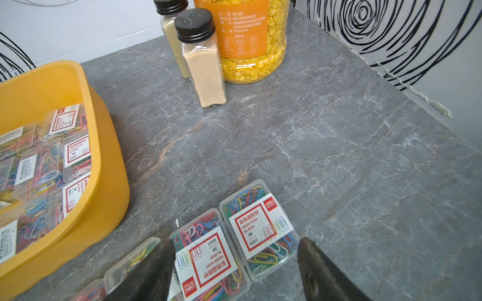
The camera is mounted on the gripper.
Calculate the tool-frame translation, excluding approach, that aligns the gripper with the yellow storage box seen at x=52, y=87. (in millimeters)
It needs 264 millimeters to the left and 56 millimeters up.
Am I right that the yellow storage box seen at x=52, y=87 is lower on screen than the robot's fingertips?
No.
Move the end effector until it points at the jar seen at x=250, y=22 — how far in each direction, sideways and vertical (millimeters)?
I'd say 15 millimeters to the right and 125 millimeters up.
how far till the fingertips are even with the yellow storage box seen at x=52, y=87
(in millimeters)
I'd say 188 millimeters.
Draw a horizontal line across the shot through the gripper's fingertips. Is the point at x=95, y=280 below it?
Yes.
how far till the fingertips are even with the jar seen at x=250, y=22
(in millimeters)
178 millimeters forward.
